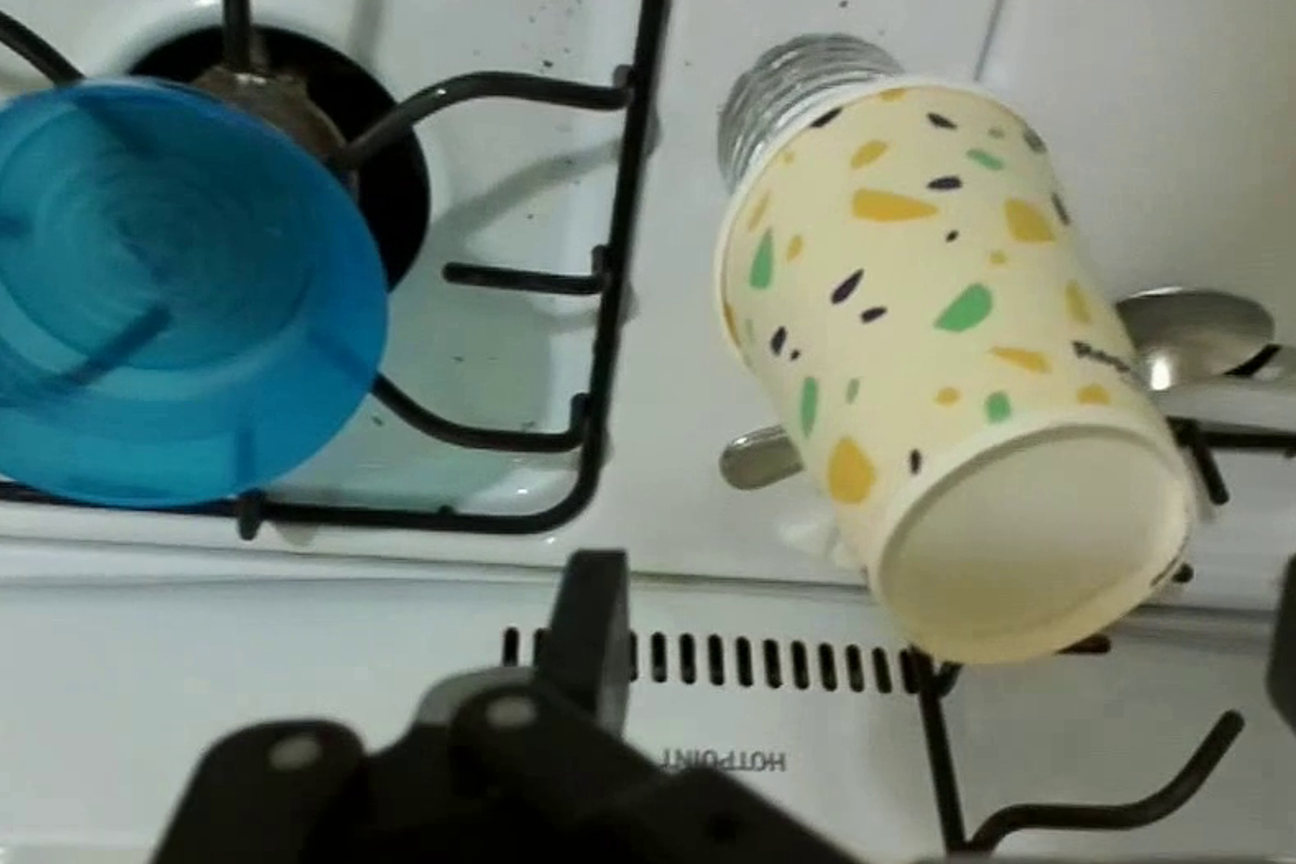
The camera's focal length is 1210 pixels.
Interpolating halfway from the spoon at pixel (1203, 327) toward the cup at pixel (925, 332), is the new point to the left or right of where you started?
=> left
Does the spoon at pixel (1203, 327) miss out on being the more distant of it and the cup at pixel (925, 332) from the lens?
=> no
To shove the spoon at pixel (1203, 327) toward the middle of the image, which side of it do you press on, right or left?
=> right
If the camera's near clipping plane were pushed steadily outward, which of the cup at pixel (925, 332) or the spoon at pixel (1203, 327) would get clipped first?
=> the cup
